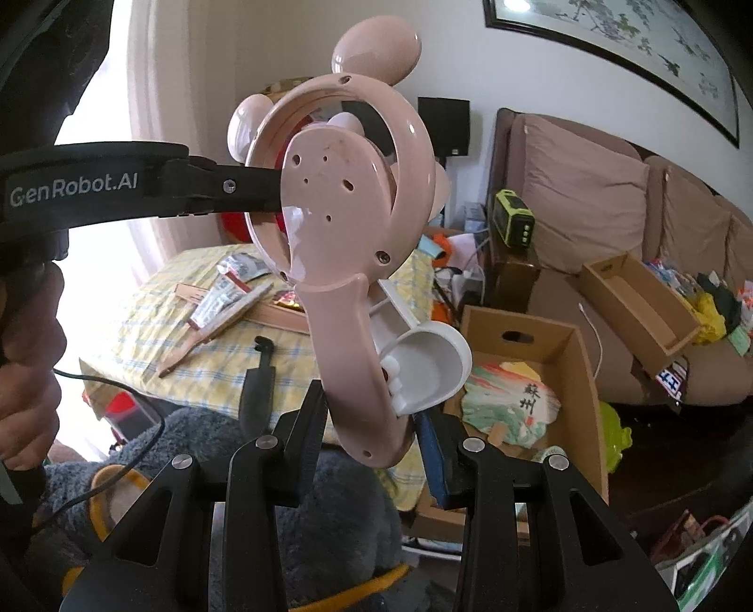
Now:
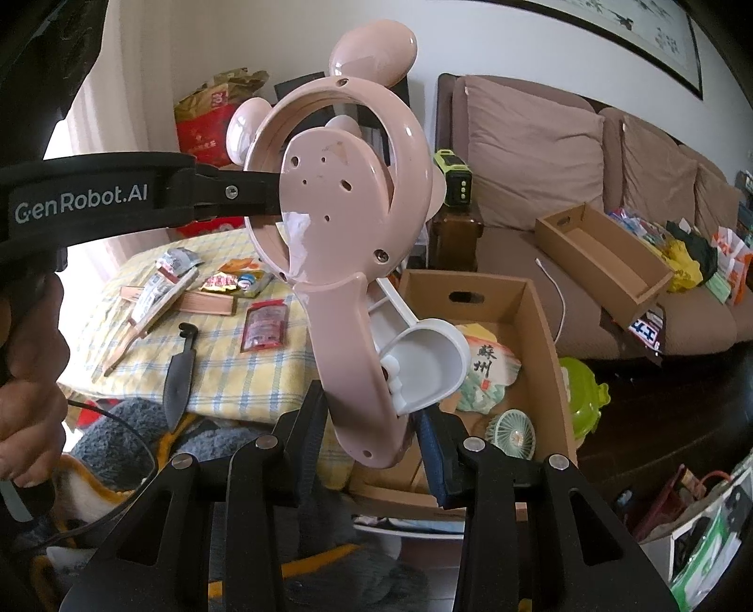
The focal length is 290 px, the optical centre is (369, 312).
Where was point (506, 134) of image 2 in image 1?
[560, 177]
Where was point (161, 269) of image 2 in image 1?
[229, 274]
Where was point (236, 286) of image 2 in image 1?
hidden
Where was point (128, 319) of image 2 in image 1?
[186, 320]
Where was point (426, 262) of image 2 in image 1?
[481, 299]
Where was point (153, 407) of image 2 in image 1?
[226, 422]
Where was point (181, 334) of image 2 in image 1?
[256, 348]
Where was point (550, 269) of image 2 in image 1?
[591, 315]
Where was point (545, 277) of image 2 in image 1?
[586, 323]
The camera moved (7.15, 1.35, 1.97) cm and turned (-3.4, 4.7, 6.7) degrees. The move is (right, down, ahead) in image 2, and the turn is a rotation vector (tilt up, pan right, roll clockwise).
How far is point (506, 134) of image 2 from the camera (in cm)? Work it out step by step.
Same point in image 1: (560, 177)
Lens distortion: too large to triangulate
Depth by eye ~ 69.7 cm
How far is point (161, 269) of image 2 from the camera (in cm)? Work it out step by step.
Same point in image 1: (229, 274)
Lens distortion: too large to triangulate
Depth by eye ~ 36.7 cm
